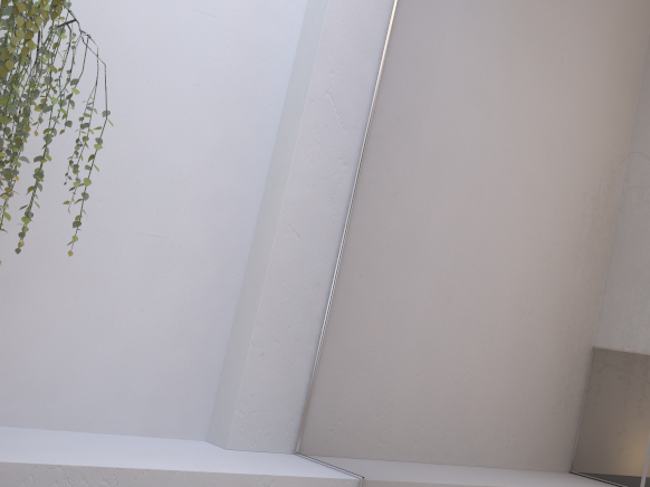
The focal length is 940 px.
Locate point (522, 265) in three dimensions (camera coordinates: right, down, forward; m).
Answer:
(0.63, 0.07, 2.97)

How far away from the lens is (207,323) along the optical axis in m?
3.90

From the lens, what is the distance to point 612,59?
2.82m

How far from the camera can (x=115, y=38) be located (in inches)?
146

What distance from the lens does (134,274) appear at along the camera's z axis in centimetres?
377

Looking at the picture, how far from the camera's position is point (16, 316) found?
3577 millimetres

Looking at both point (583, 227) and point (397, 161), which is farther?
point (397, 161)

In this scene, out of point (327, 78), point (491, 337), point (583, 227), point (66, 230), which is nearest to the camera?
point (583, 227)

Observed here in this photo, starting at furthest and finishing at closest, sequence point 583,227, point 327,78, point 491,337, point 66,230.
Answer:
point 327,78 > point 66,230 > point 491,337 > point 583,227

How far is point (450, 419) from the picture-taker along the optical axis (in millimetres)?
3105

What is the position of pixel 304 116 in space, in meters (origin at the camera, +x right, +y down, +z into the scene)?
(-0.08, -0.50, 3.87)

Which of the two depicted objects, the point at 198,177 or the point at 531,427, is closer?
the point at 531,427

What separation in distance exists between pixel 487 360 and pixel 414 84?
128cm

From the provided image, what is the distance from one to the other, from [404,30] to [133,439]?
1.88m

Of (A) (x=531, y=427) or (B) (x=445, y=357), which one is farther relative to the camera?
(B) (x=445, y=357)

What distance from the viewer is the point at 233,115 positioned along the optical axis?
12.9ft

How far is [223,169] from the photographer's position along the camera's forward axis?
392cm

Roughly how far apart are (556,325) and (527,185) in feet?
1.69

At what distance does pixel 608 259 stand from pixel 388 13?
5.98 ft

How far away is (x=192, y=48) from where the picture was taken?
385cm

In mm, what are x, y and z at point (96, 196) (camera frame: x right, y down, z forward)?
(-788, -169, 3692)

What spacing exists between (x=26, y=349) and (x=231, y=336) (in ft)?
2.38

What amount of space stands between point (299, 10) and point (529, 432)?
7.01 feet
